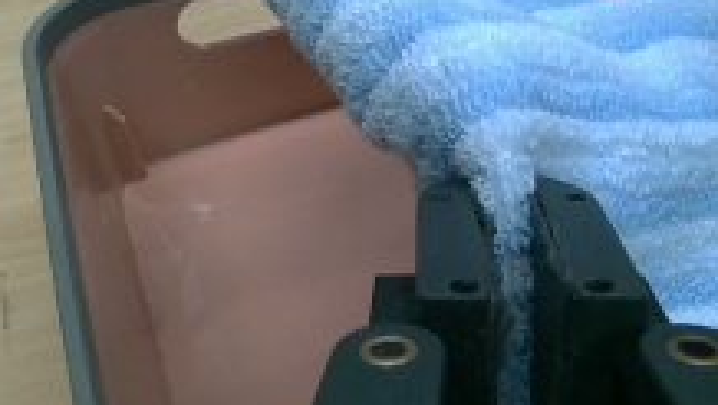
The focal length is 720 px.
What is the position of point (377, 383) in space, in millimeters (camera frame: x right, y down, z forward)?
(2, 17, 66)

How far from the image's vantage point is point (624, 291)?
2.99 inches

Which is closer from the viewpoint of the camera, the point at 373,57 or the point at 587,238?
the point at 587,238

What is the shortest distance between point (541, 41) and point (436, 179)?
0.103 feet

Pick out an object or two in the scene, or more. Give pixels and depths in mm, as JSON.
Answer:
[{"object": "basin", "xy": [67, 281], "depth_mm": 194}, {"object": "towel", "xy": [554, 14], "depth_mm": 136}]

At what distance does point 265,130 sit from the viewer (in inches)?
13.96

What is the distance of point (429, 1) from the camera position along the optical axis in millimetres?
117

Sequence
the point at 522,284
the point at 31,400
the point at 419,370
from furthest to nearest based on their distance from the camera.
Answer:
1. the point at 31,400
2. the point at 522,284
3. the point at 419,370

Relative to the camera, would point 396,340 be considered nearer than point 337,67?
Yes

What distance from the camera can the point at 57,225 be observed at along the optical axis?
20.6cm

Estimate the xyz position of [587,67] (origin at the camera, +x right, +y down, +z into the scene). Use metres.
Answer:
(0.040, -0.024, 0.122)

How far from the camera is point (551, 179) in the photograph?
10.7cm

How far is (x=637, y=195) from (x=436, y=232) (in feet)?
0.157

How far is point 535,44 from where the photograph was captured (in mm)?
119

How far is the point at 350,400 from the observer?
64 millimetres

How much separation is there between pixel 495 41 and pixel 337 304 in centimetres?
19.0

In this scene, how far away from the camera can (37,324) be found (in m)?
0.292

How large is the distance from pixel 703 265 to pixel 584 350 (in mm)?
60
